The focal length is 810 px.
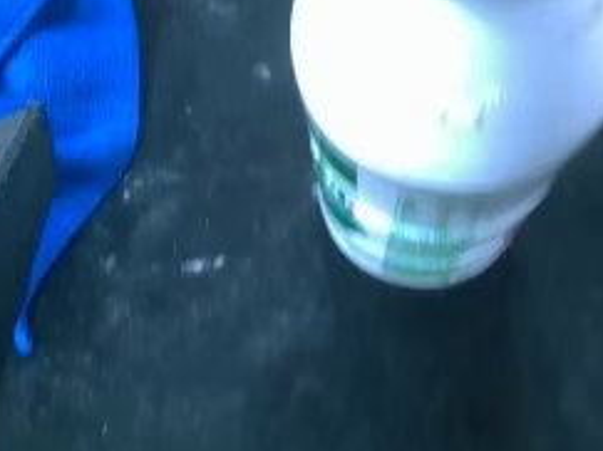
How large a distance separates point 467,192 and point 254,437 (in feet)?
0.35

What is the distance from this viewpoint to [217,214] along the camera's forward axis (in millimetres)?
217

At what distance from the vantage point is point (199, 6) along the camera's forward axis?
9.17 inches

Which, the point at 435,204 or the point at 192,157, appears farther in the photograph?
the point at 192,157

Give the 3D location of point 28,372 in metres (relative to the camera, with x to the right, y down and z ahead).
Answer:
(-0.071, 0.038, 0.211)

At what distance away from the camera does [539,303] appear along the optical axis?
0.670 ft

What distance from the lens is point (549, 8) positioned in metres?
0.09

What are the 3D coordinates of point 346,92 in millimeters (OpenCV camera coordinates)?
(6, -19, 113)

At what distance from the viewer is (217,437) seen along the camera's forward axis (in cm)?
20.3

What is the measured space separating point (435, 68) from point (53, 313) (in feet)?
0.49

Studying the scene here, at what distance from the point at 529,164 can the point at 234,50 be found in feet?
0.43

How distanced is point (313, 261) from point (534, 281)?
0.184 ft

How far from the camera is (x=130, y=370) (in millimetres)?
209

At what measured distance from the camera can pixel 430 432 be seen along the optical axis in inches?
7.83

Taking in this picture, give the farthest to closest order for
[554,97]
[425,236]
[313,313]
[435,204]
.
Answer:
[313,313] → [425,236] → [435,204] → [554,97]

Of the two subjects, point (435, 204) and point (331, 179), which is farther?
point (331, 179)

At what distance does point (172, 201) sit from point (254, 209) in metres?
0.02

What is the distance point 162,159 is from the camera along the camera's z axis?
0.729ft

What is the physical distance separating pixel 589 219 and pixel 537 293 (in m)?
0.02

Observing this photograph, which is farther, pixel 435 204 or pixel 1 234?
pixel 435 204

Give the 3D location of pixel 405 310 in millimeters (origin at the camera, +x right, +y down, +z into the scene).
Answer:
(26, 21, 207)

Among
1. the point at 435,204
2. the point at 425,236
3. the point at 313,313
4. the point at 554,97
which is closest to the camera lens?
the point at 554,97

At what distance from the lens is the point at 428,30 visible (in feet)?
0.31
